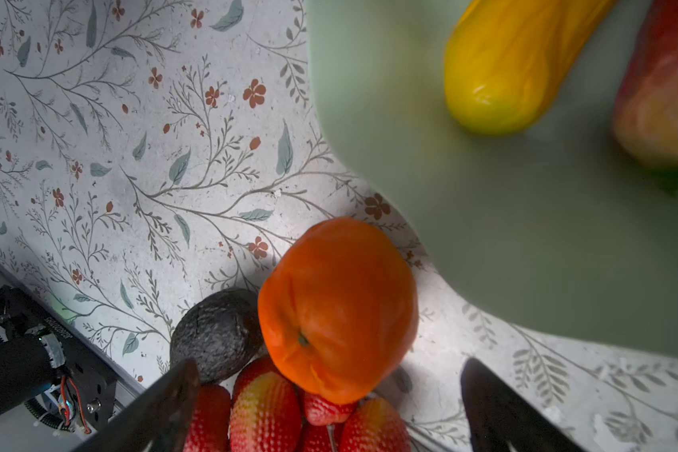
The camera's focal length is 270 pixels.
<question>With the avocado at [217, 333] as the destination, does the fruit bowl at [556, 235] travel closer to the camera or farther from the camera?
A) farther B) closer</question>
<answer>A</answer>
<question>the spot where the small orange at [337, 295] is: what camera-relative move (left/right, up/down, forward/back) gets the fruit bowl at [556, 235] there?
A) 3.2 inches to the right, then 0.8 inches down, then 0.1 inches back B) 3.2 inches to the left, then 0.8 inches up, then 0.1 inches back C) 3.2 inches to the left, then 0.8 inches down, then 0.1 inches back D) 3.2 inches to the right, then 0.8 inches up, then 0.1 inches back</question>
<answer>C</answer>
<question>I need the small orange at [337, 295] at the avocado at [217, 333]. Do I move it left or right in the picture?
A) right B) left</question>
<answer>B</answer>
